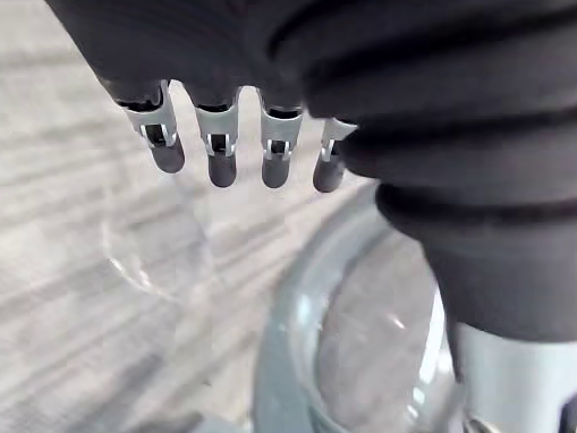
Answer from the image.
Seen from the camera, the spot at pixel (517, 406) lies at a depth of 3.4 in.
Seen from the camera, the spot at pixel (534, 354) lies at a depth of 3.0 in.
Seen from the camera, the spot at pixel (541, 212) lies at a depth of 2.4 in.
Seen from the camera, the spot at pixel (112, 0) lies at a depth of 3.1 in.
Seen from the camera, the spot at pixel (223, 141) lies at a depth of 6.9 in.
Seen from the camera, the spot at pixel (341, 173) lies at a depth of 7.3 in.
